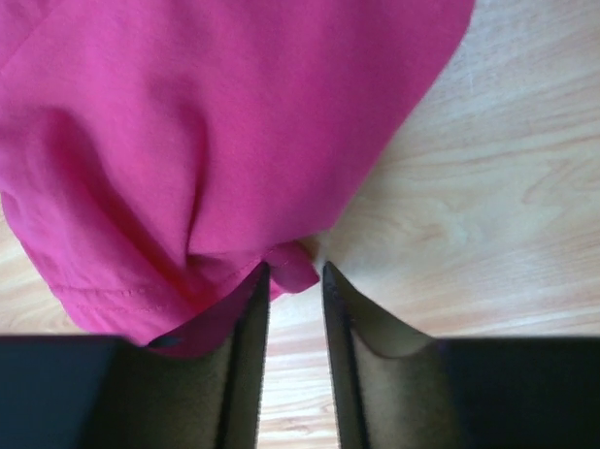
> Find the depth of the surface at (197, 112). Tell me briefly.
Around 11.2 centimeters.
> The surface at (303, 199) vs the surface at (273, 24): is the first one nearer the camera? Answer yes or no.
no
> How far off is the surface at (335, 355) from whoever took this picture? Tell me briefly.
Roughly 10.3 centimeters.
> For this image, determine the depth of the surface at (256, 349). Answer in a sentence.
It's roughly 10.4 centimeters from the lens.
